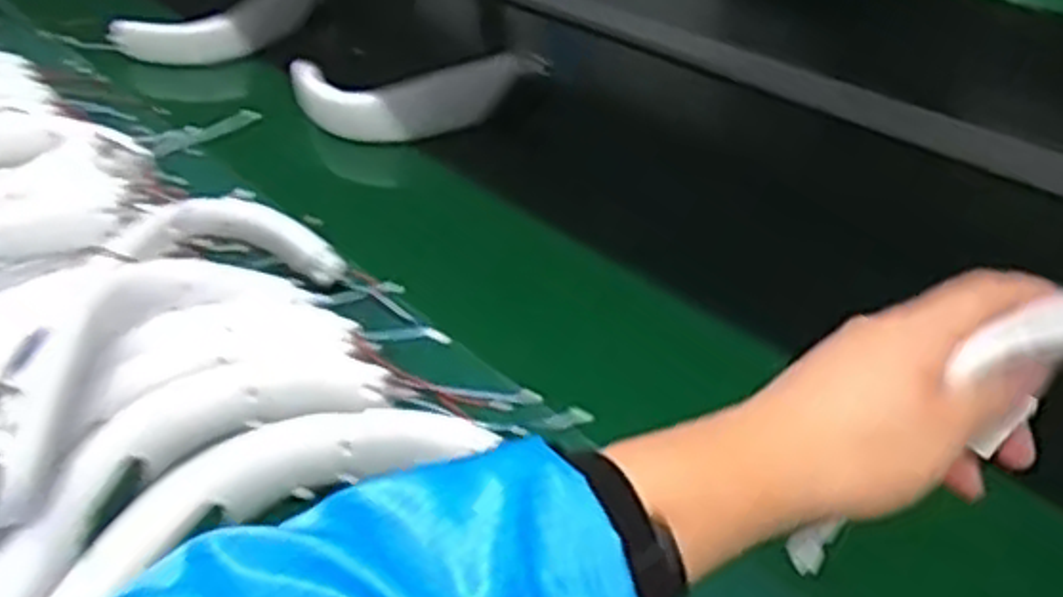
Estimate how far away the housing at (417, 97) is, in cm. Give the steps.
Edge pixels: (290, 81), (546, 71)
Real size ≈ 22.7 cm
Size in pixels = √((546 - 290)² + (81 - 71)²) = 256 px
Focal length ≈ 1070 px
Distance from the camera = focal length × real size / size in pixels = 1070 × 22.7 / 256 = 94.9 cm
